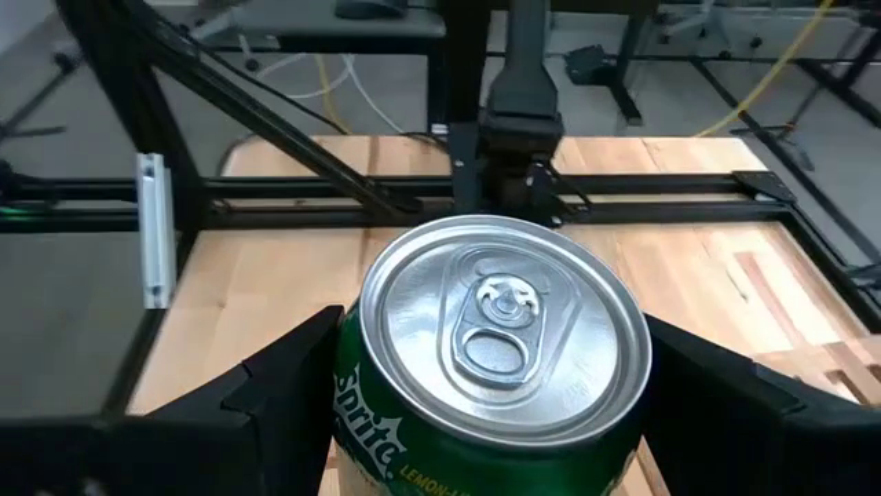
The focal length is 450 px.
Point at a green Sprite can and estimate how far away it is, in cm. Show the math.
Pixel: (493, 358)
Opposite edges: (337, 355), (650, 355)
Span in the image = 650 - 337 = 313 px
True span ≈ 5.8 cm
Depth = focal length * true span / span in the image = 450 * 5.8 / 313 = 8.3 cm
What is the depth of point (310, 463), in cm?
8.0
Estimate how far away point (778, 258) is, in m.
0.531
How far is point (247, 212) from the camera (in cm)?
52.1
